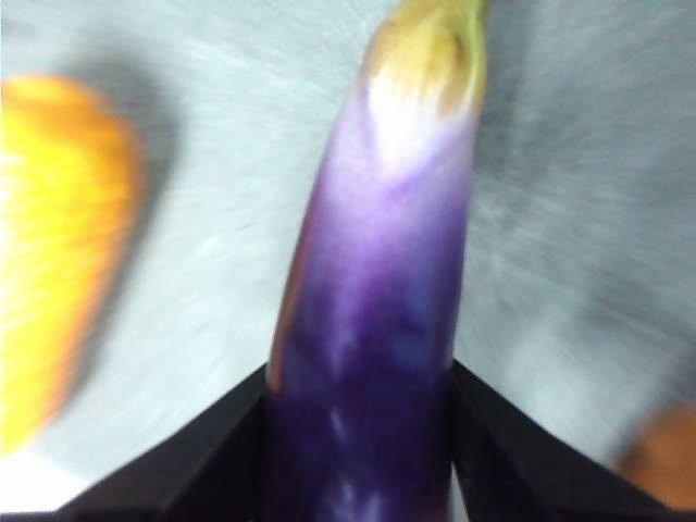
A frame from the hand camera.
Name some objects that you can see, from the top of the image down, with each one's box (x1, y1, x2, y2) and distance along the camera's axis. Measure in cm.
1. yellow orange vegetable: [0, 76, 142, 453]; 12.0 cm
2. yellow orange vegetable: [619, 405, 696, 510]; 13.6 cm

